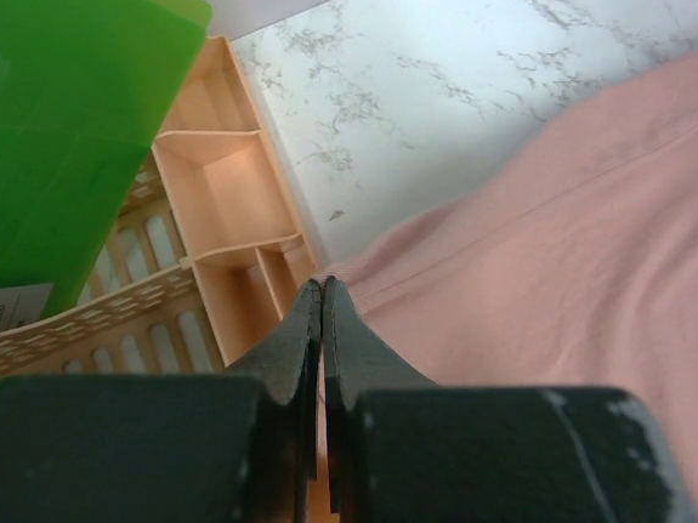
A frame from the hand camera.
Teleop check — nudging the hand 0.05 m forward, would it still be short of the beige compartment organiser located at (250,259)?
A: Yes
B: No
-> A
Check whether the dusty pink t-shirt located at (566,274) sits less than 0.6 m away from the jaw tips.
A: Yes
B: No
-> A
can u tell if the beige compartment organiser located at (250,259) is left or right of gripper
A: right
B: left
-> B
